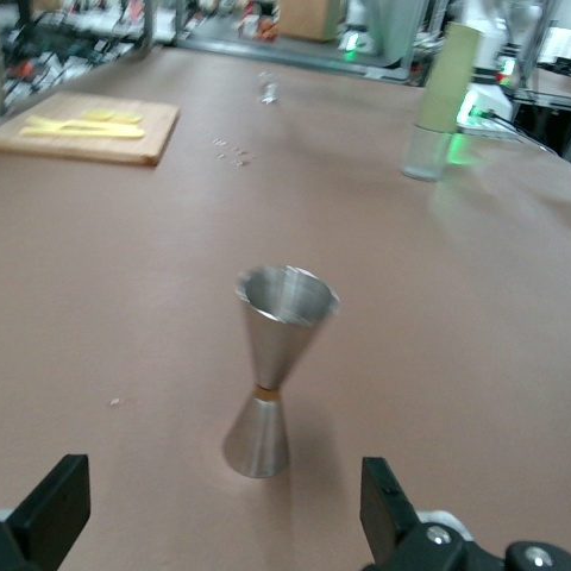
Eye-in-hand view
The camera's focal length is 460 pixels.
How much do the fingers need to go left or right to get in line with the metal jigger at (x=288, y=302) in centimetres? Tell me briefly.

Just about 2.7 cm to the right.

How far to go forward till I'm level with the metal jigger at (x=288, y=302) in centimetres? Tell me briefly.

8.1 cm from the fingertips.

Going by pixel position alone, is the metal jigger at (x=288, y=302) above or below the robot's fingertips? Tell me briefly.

In the image, the metal jigger at (x=288, y=302) is above the robot's fingertips.

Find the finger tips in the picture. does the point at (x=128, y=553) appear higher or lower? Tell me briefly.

In the picture, the point at (x=128, y=553) appears lower than the finger tips.

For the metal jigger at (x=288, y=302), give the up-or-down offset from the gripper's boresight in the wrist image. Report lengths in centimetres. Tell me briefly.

A correction of 4.9 cm up.

